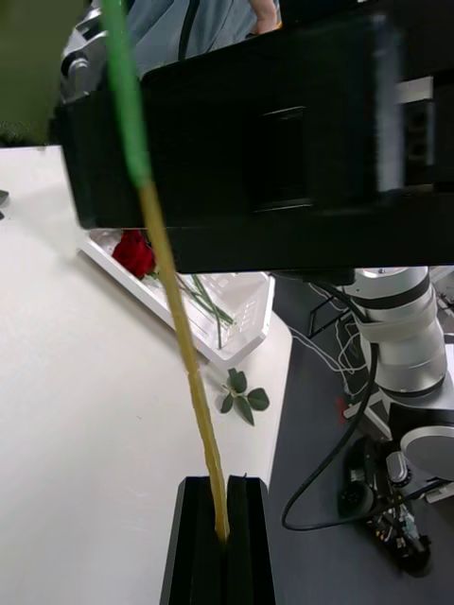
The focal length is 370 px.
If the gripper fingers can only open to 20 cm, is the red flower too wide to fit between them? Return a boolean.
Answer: False
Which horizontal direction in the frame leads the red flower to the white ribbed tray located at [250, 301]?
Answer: Right.
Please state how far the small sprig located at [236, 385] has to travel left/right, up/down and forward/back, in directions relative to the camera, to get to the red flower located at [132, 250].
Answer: Left by 17.9 cm, up by 24.4 cm, back by 7.1 cm.
